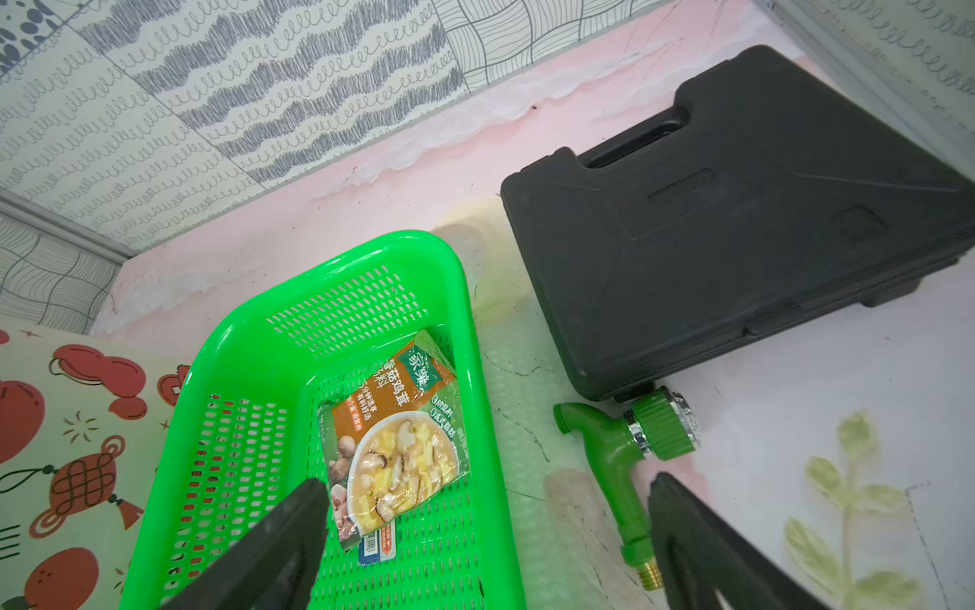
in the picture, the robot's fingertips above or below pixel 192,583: above
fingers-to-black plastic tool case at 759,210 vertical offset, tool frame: 0.039 m up
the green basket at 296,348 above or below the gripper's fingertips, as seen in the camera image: above
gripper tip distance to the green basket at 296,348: 0.306 m
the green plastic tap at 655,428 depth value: 0.206 m
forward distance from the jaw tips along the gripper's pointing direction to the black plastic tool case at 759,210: 0.148 m
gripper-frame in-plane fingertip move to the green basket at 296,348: 0.188 m to the left; 0.105 m down
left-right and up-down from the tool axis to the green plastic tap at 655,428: 0.103 m to the right; 0.070 m down
